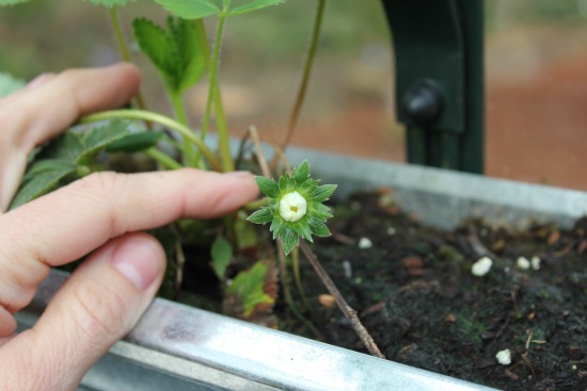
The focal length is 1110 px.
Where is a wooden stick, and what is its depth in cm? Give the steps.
Position in the image: (342, 302)
Edges: (300, 240), (379, 357)
Size in the image = √((379 - 300)² + (357 - 240)²) = 141 px
Real size ≈ 5.5 cm
Distance from the camera = focal length × real size / size in the image = 1110 × 5.5 / 141 = 43.3 cm
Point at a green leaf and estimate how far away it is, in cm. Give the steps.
Position in the image: (173, 51)
Edges: (144, 18), (197, 80)
Size in the image = √((197 - 144)² + (80 - 18)²) = 82 px
Real size ≈ 3.8 cm
Distance from the camera = focal length × real size / size in the image = 1110 × 3.8 / 82 = 51.4 cm
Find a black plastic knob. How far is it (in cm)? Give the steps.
Position in the image: (423, 104)
Edges: (422, 84), (425, 125)
Size in the image = √((425 - 422)² + (125 - 84)²) = 41 px
Real size ≈ 2.1 cm
Distance from the camera = focal length × real size / size in the image = 1110 × 2.1 / 41 = 56.9 cm
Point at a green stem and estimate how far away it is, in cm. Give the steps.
Position in the image: (217, 103)
Edges: (201, 19), (228, 170)
Size in the image = √((228 - 201)² + (170 - 19)²) = 153 px
Real size ≈ 7.1 cm
Distance from the camera = focal length × real size / size in the image = 1110 × 7.1 / 153 = 51.5 cm
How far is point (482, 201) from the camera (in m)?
0.54
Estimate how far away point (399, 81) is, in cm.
58.9
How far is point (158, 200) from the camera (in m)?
0.46
